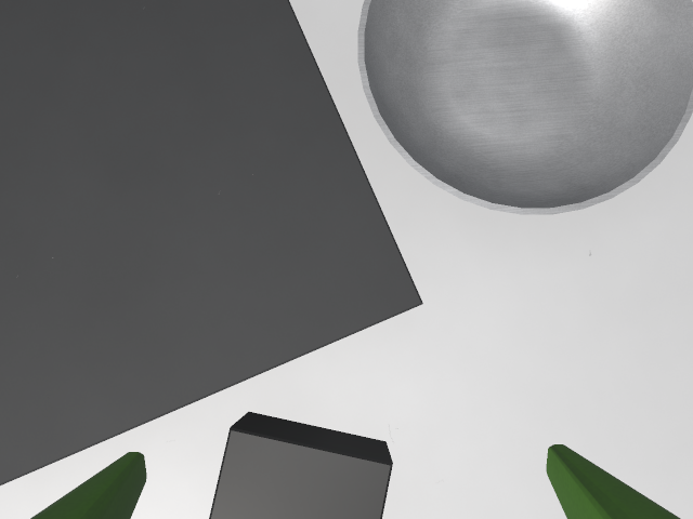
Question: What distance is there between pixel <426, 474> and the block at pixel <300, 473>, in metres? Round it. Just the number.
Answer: 0.07

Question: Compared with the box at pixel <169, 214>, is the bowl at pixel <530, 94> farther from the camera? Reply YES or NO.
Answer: YES

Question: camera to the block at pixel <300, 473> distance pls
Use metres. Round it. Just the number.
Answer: 0.23

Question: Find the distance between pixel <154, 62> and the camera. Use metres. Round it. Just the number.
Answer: 0.24

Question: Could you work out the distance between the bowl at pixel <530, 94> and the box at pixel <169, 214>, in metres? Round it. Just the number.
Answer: 0.19

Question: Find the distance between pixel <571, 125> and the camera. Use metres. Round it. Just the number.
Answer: 0.28

